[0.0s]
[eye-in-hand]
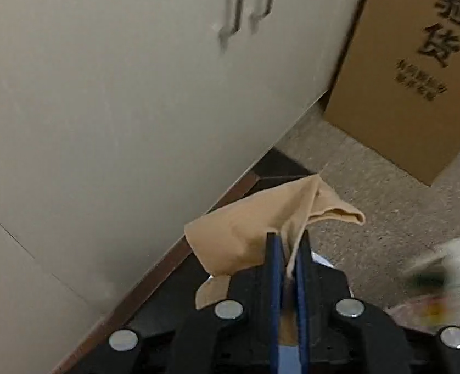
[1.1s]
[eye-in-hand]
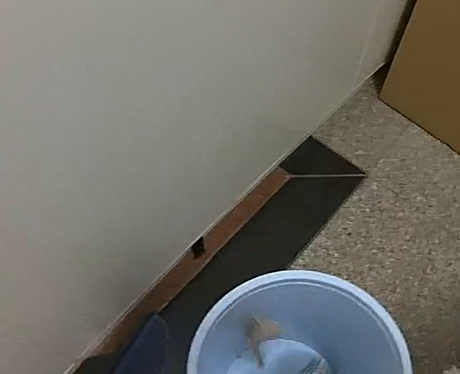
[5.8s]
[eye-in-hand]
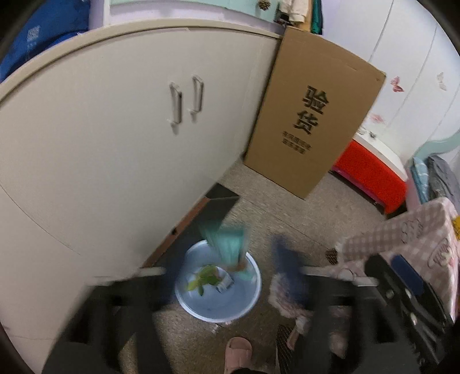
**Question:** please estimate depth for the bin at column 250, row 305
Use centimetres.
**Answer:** 41 cm

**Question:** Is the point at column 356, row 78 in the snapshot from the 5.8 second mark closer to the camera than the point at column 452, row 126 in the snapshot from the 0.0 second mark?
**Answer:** yes

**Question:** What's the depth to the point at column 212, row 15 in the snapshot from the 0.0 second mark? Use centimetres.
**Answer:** 36 cm

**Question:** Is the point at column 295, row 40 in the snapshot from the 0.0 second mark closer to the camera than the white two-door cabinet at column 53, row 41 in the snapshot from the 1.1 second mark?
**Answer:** no

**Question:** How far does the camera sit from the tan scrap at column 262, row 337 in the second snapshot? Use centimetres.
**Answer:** 61 cm

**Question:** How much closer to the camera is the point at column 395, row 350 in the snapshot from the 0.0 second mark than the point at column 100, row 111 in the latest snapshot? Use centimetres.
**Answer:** 13 cm

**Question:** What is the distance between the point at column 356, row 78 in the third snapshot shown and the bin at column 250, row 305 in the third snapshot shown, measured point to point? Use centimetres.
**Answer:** 84 cm

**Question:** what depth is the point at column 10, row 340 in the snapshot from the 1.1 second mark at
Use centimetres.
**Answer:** 41 cm

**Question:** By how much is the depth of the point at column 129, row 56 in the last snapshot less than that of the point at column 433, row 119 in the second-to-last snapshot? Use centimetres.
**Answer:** 71 cm

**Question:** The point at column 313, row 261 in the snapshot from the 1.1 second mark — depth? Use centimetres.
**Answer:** 75 cm

